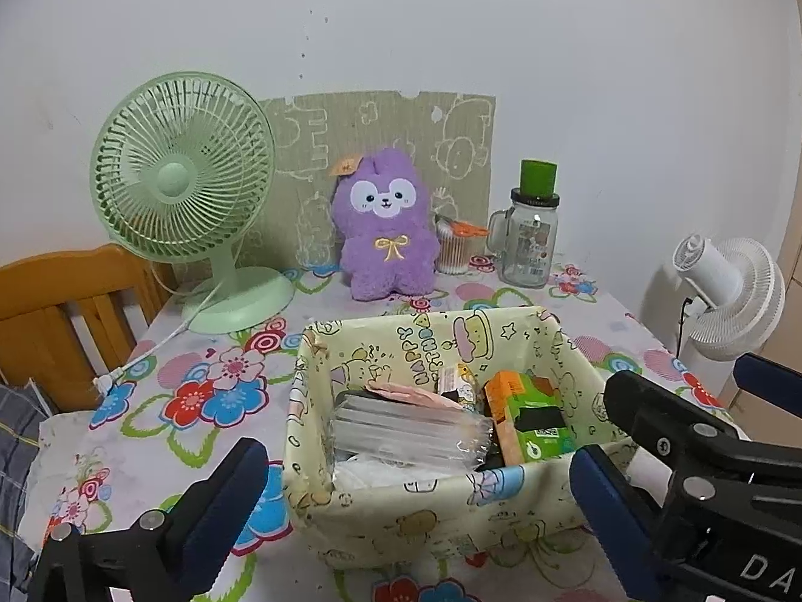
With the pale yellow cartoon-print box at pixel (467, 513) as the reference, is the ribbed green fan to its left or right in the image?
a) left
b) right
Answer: a
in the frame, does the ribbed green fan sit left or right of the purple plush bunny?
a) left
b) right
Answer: a
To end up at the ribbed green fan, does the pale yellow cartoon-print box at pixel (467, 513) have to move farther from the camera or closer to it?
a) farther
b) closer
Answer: a
